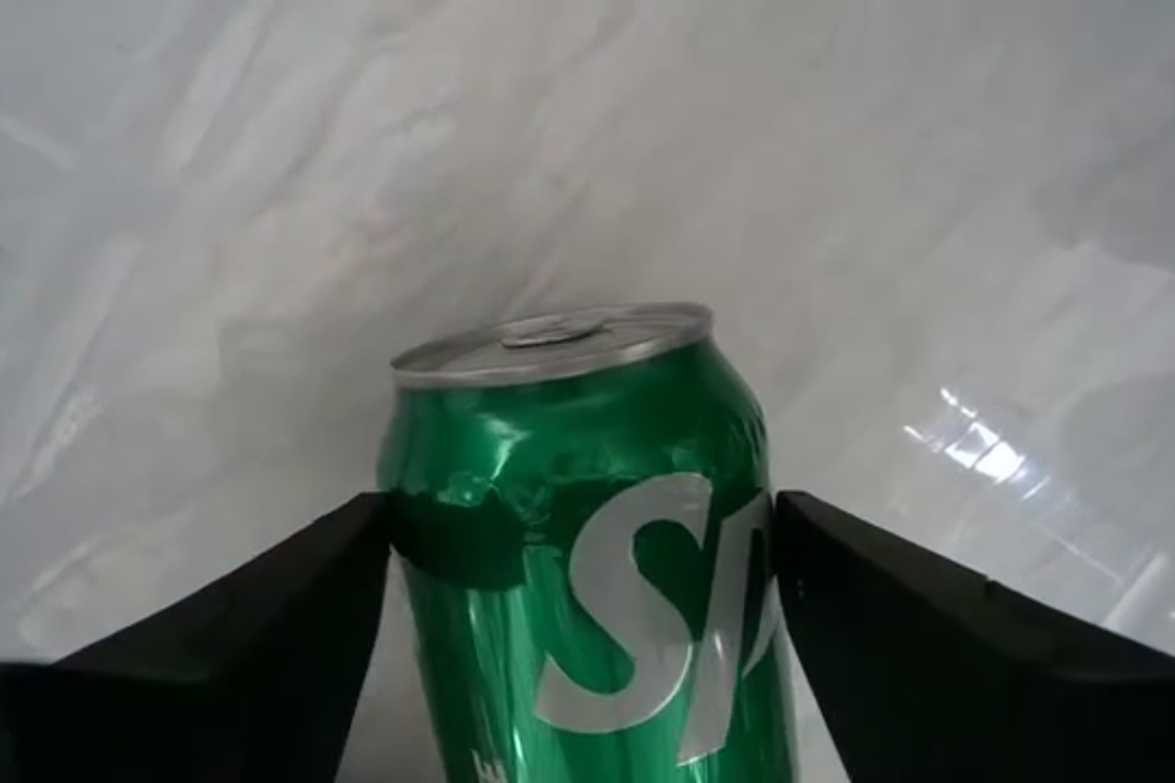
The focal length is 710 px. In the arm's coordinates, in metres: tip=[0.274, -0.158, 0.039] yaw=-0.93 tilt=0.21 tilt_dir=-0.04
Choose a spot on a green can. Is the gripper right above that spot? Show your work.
Green can: pixel (588, 542)
Spot straight below the gripper: (569, 520)
Error right in the picture ≈ -0.003 m
Error up in the picture ≈ 0.005 m, after correcting for the viewing angle (in raw pixels, the point is below the landing spot)
Picture right, in the arm's axes = (cos(yaw), sin(yaw)) = (cos(-0.93), sin(-0.93)) = (0.598, -0.802)
Picture up, in the arm's axes = (-sin(yaw), cos(yaw)) = (0.802, 0.598)
Move = error right × picture right + error up × picture up = -0.003 × (0.598, -0.802) + 0.005 × (0.802, 0.598) = (0.002, 0.005) m
Target = tip + move = (0.274, -0.158) + (0.002, 0.005) = (0.276, -0.153) m
Distance to move = √(0.002² + 0.005²) = 0.005 m
Lined up (within 0.02 m)? 0.005 < 0.02, so yes
